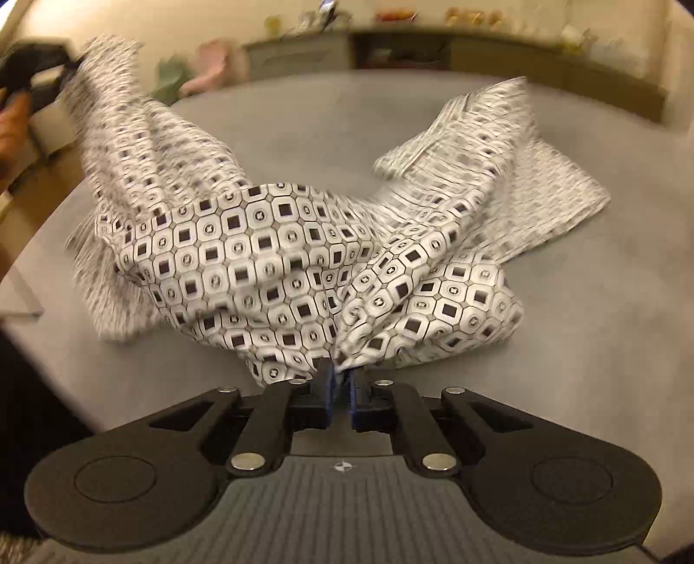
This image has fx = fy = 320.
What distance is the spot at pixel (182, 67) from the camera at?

about 193.3 cm

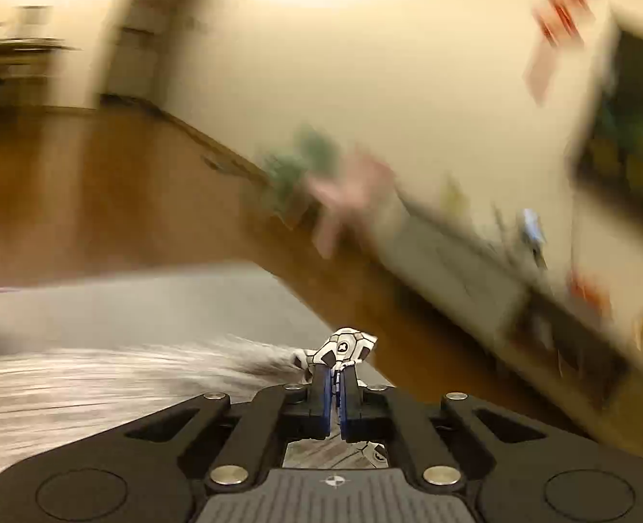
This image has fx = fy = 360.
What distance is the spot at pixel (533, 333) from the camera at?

about 133.7 cm

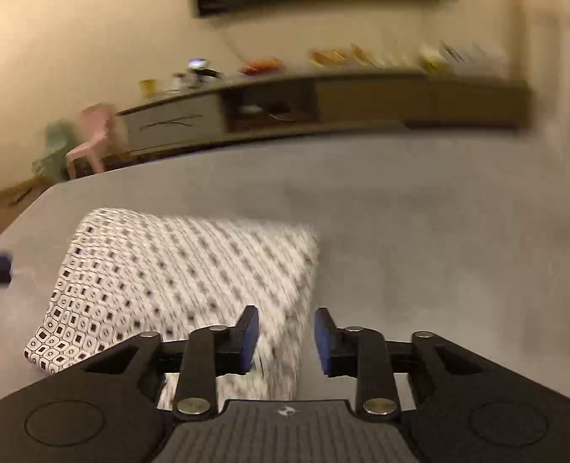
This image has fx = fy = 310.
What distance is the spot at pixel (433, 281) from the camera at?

about 26.9 cm

